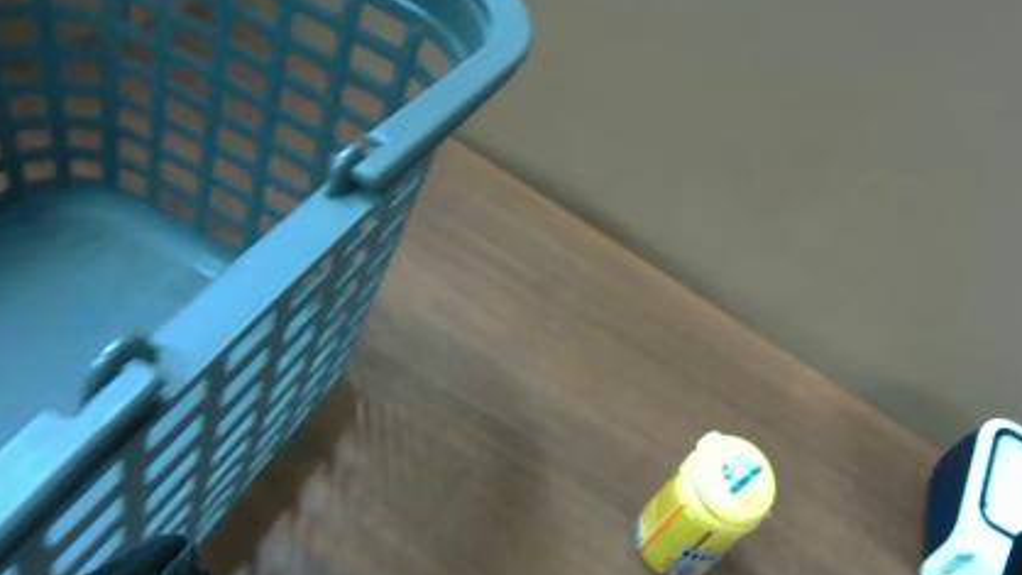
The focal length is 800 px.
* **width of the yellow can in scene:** 0.048 metres
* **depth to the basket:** 0.439 metres
